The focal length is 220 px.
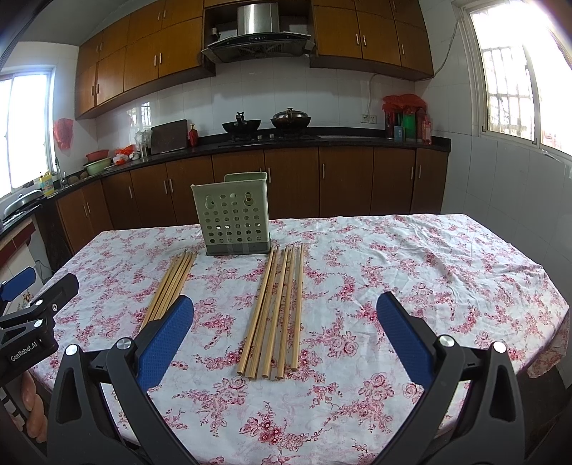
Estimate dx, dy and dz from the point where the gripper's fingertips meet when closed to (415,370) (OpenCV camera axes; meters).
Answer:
(0.048, 0.016, -0.068)

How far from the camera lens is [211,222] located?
0.381 metres

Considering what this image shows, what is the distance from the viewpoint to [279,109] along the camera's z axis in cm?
177.2

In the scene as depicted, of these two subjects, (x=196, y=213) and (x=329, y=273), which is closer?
(x=329, y=273)

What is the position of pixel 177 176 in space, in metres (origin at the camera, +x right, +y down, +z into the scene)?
(-0.798, -0.411, 1.458)

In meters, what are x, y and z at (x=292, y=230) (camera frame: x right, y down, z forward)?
(0.015, -0.006, 0.494)

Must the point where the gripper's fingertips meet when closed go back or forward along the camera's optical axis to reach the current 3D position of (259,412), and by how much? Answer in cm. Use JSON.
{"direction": "forward", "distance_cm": 2.4}

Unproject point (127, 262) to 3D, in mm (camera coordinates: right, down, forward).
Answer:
(-343, 65, 386)

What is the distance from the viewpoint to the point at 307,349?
22.2 centimetres

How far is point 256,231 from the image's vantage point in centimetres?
39.7

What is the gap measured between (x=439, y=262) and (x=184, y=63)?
78.12 inches

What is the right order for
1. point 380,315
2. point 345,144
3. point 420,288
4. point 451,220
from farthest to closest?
1. point 345,144
2. point 451,220
3. point 420,288
4. point 380,315

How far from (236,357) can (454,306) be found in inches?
11.93

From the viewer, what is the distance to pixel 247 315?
0.272 metres

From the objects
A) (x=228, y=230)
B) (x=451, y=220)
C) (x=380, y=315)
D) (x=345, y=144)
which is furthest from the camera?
(x=345, y=144)

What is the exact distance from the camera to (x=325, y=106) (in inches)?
69.25

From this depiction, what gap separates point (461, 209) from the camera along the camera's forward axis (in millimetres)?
1348

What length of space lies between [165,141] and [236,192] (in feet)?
6.406

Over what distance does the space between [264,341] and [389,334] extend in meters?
0.180

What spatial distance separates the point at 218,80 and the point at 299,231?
1.915 m

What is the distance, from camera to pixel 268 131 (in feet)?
5.745

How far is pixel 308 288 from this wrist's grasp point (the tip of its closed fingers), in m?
0.197

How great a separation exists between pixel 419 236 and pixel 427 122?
1.544m

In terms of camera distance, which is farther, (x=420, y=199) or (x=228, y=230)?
(x=420, y=199)

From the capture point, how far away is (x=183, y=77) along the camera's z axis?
56.22 inches

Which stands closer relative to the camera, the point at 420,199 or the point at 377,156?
the point at 377,156

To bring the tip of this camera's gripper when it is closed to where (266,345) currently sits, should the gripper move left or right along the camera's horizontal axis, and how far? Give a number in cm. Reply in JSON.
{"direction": "left", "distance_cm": 2.2}
